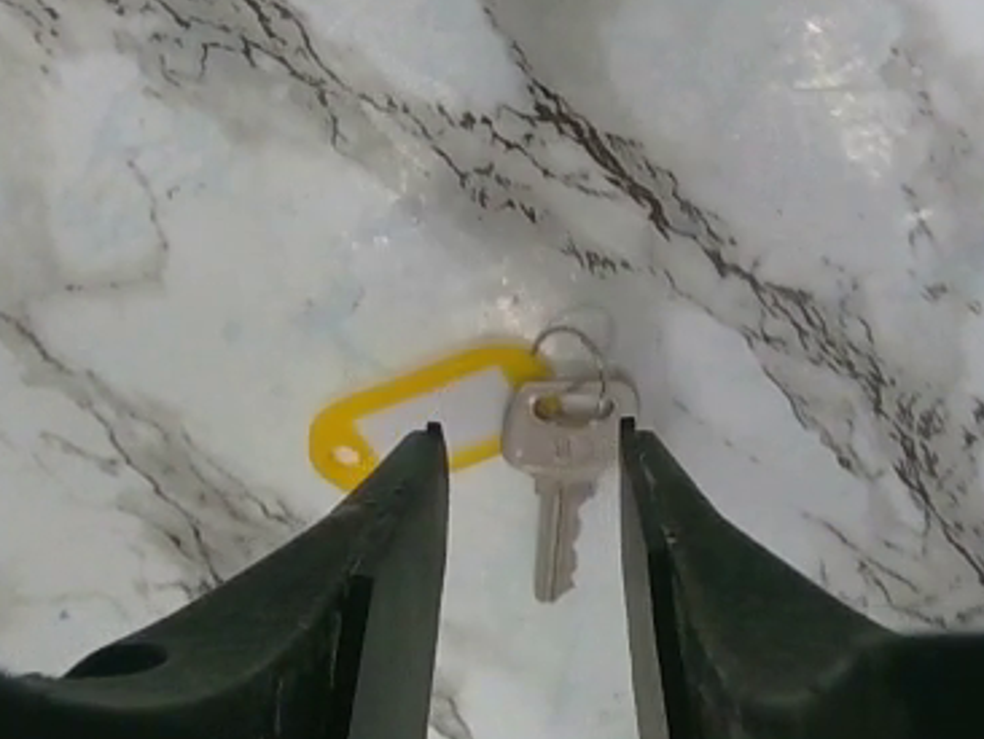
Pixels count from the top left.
Is the gap between the fingertips and the yellow tag at (x=342, y=455) smaller than 0.093 m? Answer: yep
